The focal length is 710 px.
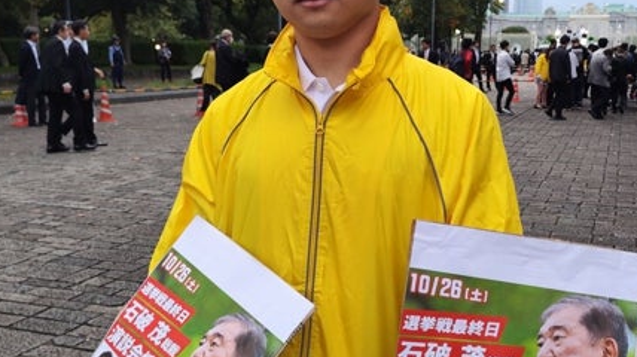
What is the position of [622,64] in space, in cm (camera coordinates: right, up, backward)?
(792, 296, -1806)

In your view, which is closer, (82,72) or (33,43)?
(82,72)

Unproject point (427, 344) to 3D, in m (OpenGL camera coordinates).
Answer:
(0.19, -0.29, -1.26)

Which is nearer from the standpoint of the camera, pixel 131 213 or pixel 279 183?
pixel 279 183

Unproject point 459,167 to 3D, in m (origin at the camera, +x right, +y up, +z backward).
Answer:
(0.29, 0.02, -1.46)

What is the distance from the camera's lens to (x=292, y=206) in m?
1.50

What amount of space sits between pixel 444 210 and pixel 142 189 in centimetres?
716

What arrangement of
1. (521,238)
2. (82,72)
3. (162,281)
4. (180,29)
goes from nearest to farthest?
(521,238), (162,281), (82,72), (180,29)

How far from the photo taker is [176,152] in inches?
441

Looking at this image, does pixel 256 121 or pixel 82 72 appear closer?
pixel 256 121

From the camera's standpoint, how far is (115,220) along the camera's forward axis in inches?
266

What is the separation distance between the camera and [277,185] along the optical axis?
152cm

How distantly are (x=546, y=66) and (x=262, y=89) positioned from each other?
56.8 ft

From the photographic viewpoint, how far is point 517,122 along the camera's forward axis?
631 inches

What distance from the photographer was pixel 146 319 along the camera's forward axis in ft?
4.69

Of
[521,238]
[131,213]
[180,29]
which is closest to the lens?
[521,238]

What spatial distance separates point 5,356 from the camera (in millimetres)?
3877

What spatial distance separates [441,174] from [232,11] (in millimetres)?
49645

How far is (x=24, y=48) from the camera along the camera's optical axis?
1317 centimetres

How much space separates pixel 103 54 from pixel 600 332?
36.6 m

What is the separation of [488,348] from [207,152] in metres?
0.78

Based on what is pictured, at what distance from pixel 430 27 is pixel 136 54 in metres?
18.7

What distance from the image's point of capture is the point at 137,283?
5042 millimetres
